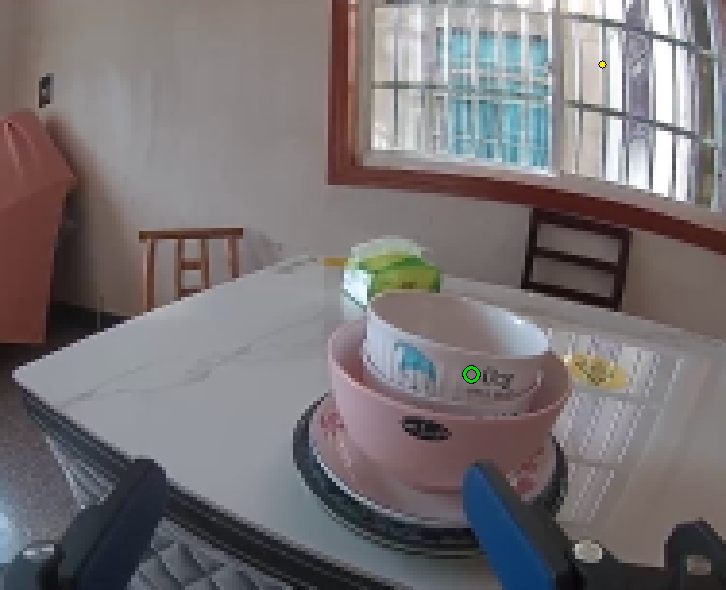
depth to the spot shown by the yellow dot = 1228 mm
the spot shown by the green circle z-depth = 208 mm
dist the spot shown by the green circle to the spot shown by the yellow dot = 1593 mm
